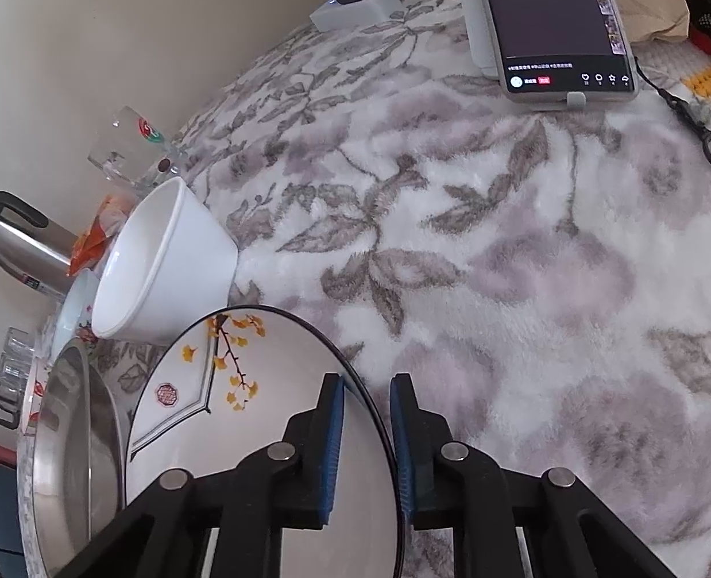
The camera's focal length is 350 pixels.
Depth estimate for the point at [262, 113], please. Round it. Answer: approximately 32 cm
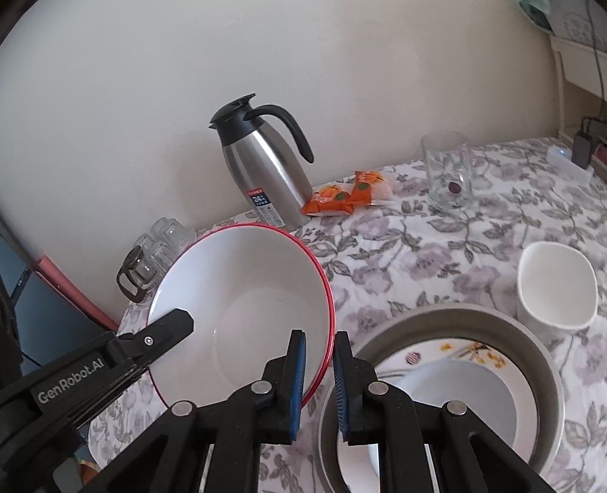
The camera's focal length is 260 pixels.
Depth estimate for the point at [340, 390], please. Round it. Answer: approximately 8 cm
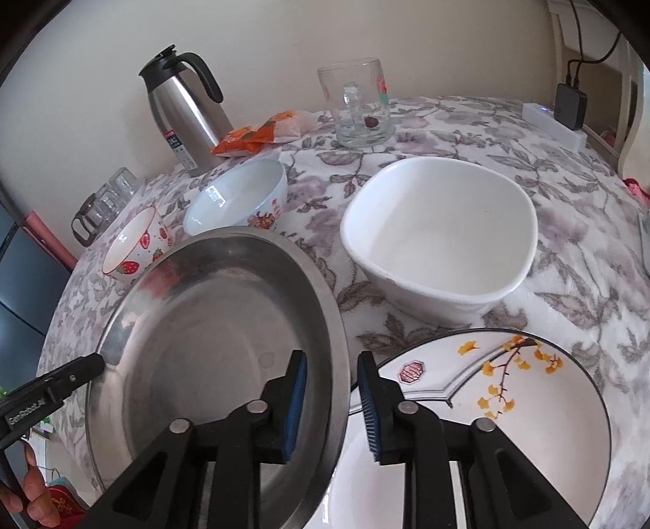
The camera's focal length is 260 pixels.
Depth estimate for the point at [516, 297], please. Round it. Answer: approximately 14 cm
